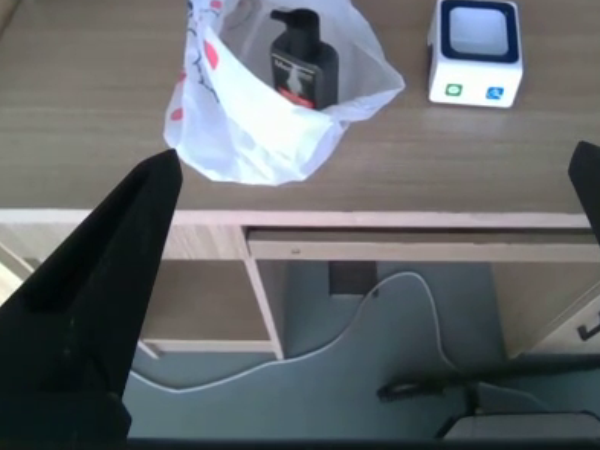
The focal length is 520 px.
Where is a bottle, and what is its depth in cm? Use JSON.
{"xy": [304, 55], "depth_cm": 48.6}
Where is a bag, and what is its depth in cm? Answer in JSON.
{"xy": [251, 138], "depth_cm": 47.5}
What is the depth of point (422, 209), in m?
0.511
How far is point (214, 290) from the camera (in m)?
1.103
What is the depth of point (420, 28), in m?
0.667
